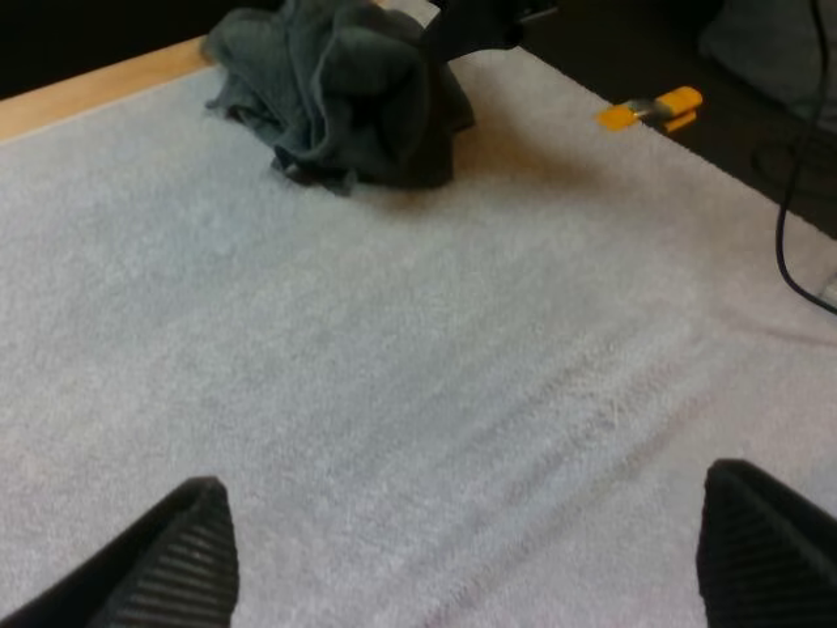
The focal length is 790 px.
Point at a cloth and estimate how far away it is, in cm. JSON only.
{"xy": [335, 84], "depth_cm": 60.8}
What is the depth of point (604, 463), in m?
0.50
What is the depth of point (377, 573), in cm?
43.6
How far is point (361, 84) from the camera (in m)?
0.61
